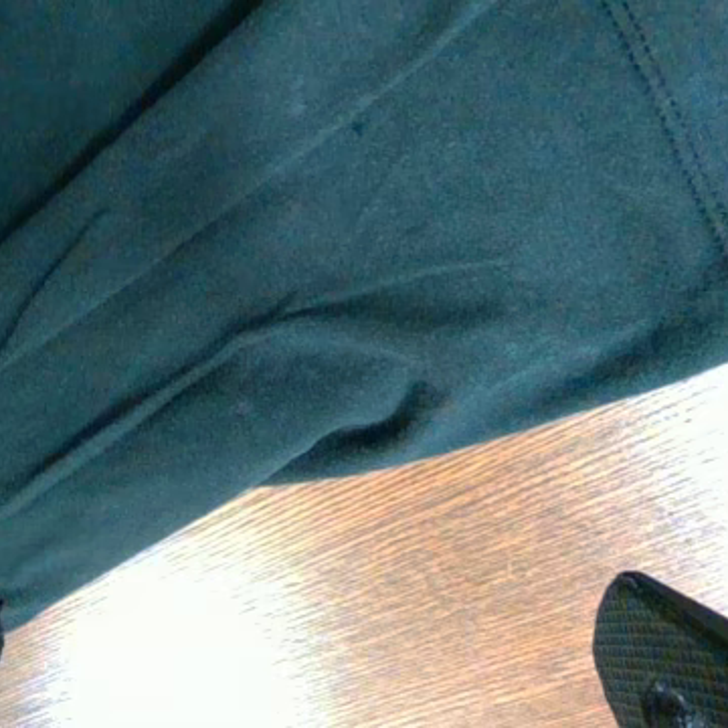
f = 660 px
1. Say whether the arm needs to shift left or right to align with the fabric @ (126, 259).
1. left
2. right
1. left
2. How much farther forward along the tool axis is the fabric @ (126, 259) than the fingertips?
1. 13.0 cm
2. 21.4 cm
1. 13.0 cm
